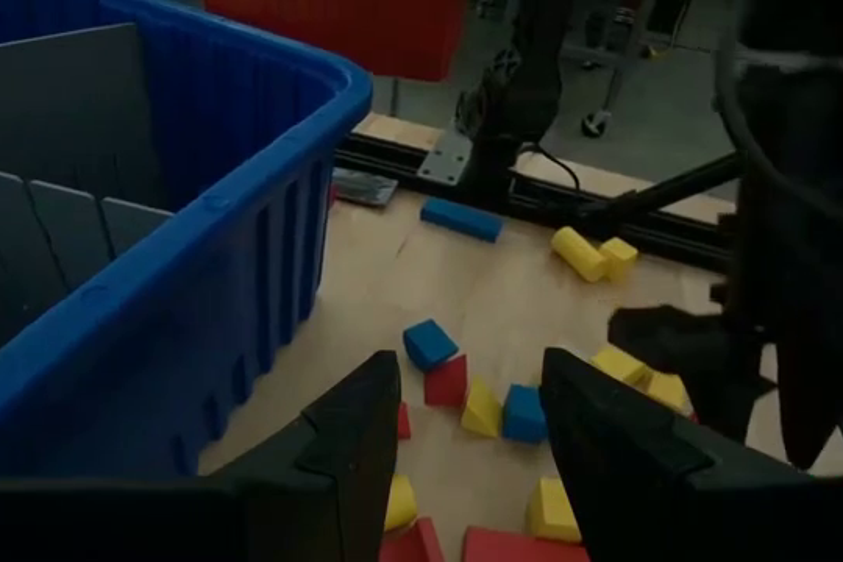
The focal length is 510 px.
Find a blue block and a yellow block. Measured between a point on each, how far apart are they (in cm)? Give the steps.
Blue block: at (445, 213), depth ≈ 57.1 cm
Yellow block: at (570, 244), depth ≈ 54.1 cm
Offset in the image plane ≈ 13.8 cm
Depth offset = 57.1 - 54.1 = 3.0 cm
Total distance = √(offset in the image plane² + depth offset²) = √(13.8² + 3.0²) = 14.1 cm
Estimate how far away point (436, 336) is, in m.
0.418
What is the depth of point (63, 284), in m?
0.257
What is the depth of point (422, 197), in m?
0.614
